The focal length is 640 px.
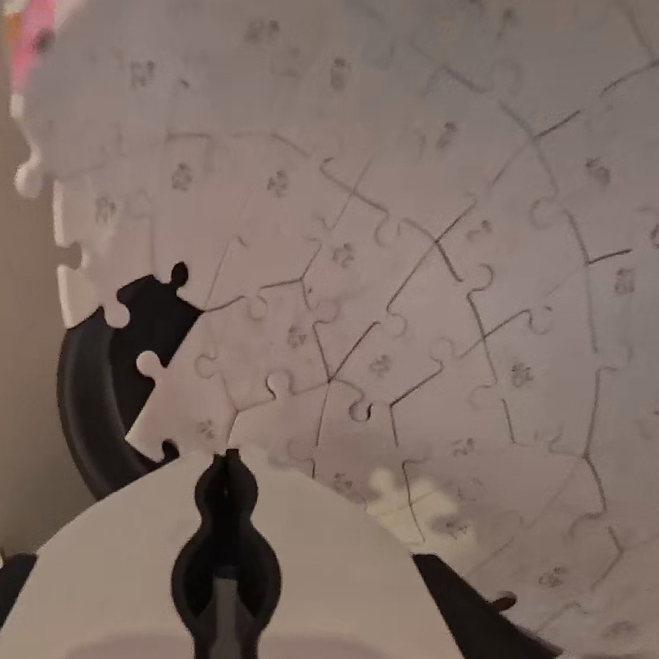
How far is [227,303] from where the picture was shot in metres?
0.116

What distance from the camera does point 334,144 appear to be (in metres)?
0.103

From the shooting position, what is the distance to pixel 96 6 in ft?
0.247

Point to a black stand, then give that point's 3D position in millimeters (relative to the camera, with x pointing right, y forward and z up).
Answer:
(87, 399), at (-54, 134, -16)

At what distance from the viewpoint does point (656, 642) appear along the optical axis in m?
0.083

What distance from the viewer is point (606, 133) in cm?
9.6

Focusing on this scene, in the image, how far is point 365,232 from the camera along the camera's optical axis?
0.111 meters

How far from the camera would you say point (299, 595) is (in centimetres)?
8.1
